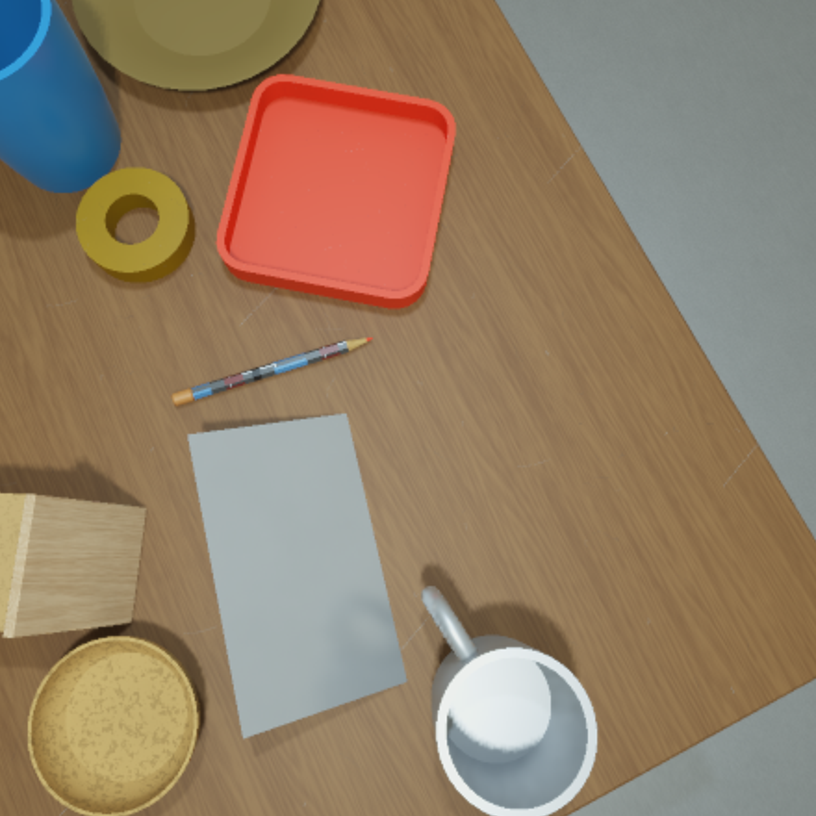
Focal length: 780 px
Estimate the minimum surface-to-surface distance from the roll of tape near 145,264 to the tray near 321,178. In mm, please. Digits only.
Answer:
19
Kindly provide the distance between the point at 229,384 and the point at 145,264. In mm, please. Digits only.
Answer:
86
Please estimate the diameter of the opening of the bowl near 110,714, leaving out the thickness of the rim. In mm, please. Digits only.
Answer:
82
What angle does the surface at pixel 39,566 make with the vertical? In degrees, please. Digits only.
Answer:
17
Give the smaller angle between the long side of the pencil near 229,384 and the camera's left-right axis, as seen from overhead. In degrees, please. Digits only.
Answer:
18
